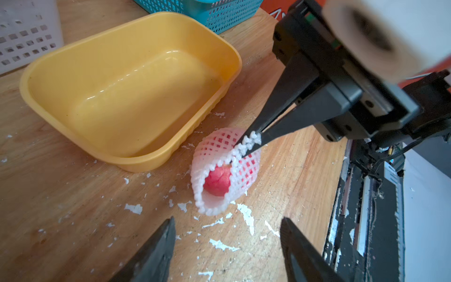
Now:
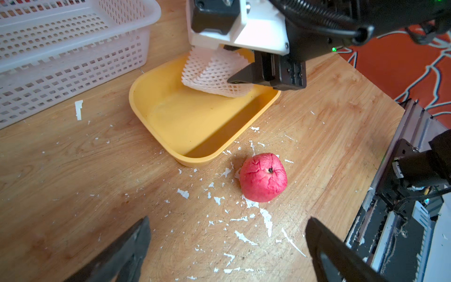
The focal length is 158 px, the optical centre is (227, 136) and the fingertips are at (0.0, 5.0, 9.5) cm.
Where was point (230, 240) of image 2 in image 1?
[204, 253]
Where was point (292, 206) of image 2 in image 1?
[273, 193]
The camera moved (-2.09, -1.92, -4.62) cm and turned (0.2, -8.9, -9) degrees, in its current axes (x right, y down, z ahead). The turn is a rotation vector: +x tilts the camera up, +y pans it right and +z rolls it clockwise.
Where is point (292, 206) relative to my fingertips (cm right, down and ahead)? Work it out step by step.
In image 1: (273, 193)
Lens distortion: small
With the camera's turn undone = (273, 193) rotated by (-0.2, 8.9, 9) degrees = (291, 206)
Parallax in x = 291 - 292 = -1 px, too small to triangulate
Estimated depth ~ 27.1 cm
Right of the camera ~ 11.1 cm
Down from the camera ~ 11.3 cm
From the fingertips = (right, down, depth) - fingertips = (11.1, 11.3, 27.1) - (0.0, 5.0, 9.5) = (11.1, 6.3, 17.6) cm
Between the fingers? no
